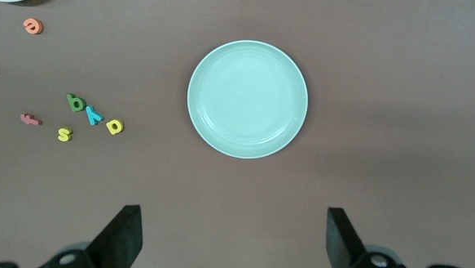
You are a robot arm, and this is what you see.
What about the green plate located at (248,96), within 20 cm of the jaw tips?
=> no
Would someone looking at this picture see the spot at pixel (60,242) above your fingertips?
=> no
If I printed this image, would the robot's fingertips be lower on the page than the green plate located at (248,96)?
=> yes
